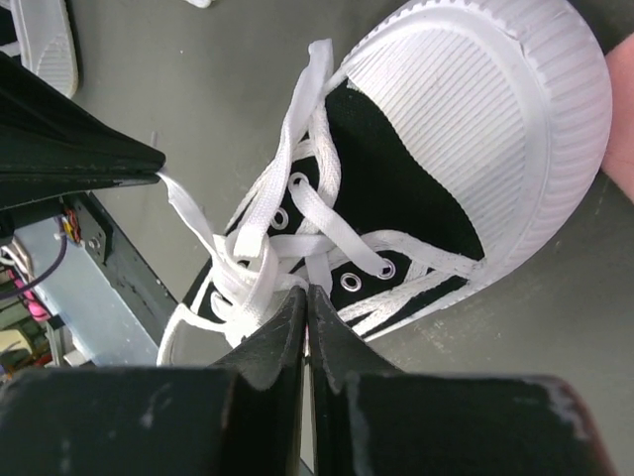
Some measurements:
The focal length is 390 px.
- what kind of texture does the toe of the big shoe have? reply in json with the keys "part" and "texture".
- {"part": "shoe toe", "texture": "ridged"}
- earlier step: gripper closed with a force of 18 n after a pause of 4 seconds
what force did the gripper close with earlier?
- it closed with a force of 18 n.
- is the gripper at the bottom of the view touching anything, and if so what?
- it looks like its tips are at the white laces of the shoe.
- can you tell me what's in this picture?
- a black and white sneaker with white laces sits on a grey surface, with one dark gripper at its laces and another dark tool pulling on a lace from the left.
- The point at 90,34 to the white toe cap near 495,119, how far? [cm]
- 30 centimetres
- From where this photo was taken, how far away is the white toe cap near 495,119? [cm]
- 10 centimetres
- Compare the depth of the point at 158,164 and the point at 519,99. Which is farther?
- The point at 158,164
